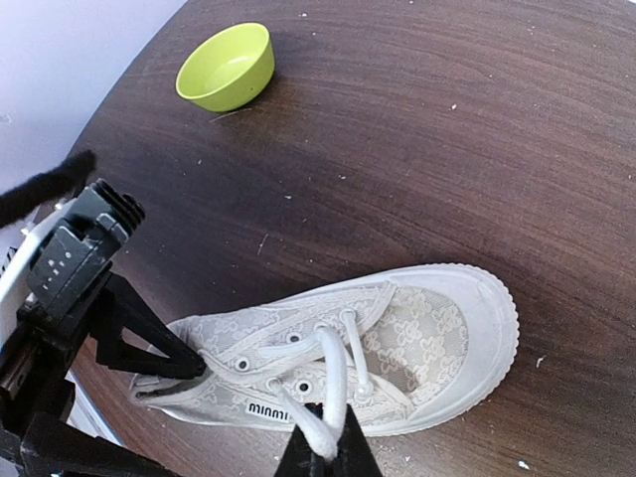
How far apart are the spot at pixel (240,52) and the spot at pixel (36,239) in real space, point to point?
331 millimeters
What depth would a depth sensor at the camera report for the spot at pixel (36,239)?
86 millimeters
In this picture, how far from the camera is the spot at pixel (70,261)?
90 millimeters
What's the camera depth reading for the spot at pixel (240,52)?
339 millimeters
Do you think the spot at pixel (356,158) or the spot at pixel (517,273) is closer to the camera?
the spot at pixel (517,273)
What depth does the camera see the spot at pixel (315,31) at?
349 millimeters
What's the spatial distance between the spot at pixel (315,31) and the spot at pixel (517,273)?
337 millimeters
